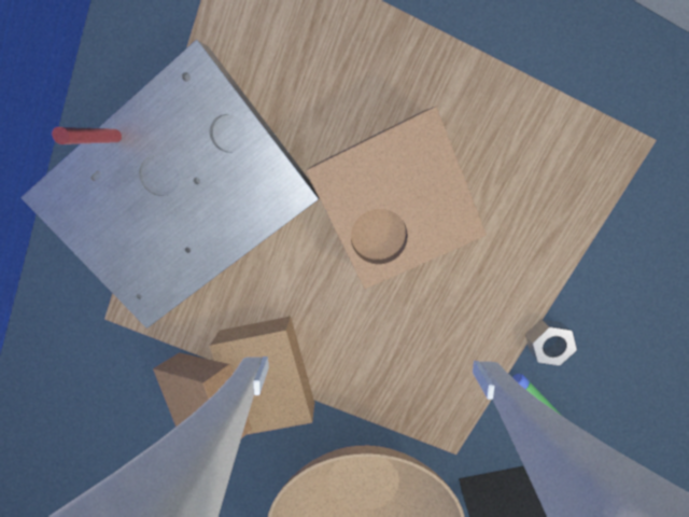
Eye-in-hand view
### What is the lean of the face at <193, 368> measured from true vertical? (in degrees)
0

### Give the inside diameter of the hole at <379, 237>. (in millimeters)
48

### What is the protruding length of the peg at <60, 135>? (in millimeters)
68

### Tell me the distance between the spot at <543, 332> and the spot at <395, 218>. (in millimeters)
194

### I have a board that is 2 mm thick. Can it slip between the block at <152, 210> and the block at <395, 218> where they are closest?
Yes

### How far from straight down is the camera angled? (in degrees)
17

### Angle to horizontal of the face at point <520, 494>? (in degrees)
62

